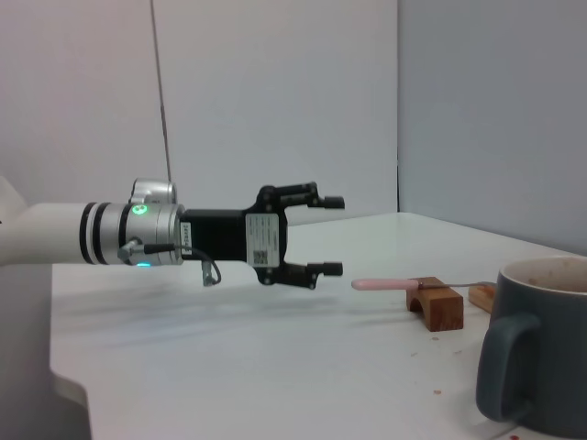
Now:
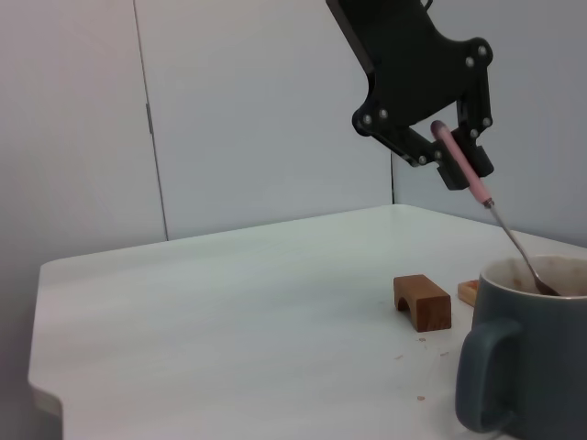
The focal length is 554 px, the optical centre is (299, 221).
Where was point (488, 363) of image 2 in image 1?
[509, 354]
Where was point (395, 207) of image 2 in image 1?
[401, 215]
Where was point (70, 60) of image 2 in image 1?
[87, 61]
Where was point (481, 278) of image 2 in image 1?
[501, 275]
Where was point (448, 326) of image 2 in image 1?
[461, 327]
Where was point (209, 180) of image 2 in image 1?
[219, 183]
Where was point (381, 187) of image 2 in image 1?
[387, 195]
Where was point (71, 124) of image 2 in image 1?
[87, 124]
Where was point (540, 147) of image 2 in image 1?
[547, 158]
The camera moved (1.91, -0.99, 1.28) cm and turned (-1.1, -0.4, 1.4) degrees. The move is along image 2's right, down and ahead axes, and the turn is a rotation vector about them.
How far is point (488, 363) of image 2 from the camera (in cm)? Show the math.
Match in image 1: (509, 354)
Lens distortion: small
Corrected for the turn = (509, 354) rotated by (1.1, 0.4, -1.4) degrees = (516, 338)
Shift in x = 516 - 488 = 28 px
Pixels from centre = 516 - 299 = 217 px
Depth = (focal length · move right - pixels from centre · move ahead) / shift = (554 · 1.91 - 217 · 1.28) / 28 = (1058.14 - 277.76) / 28 = 780.38 / 28 = 27.9 cm
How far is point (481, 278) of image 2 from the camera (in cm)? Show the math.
Match in image 1: (501, 275)
Lens distortion: small
Corrected for the turn = (501, 275) rotated by (1.1, 0.4, -1.4) degrees = (506, 259)
Shift in x = 506 - 481 = 25 px
Pixels from centre = 506 - 299 = 207 px
Depth = (focal length · move right - pixels from centre · move ahead) / shift = (554 · 1.91 - 207 · 1.28) / 25 = (1058.14 - 264.96) / 25 = 793.18 / 25 = 31.7 cm
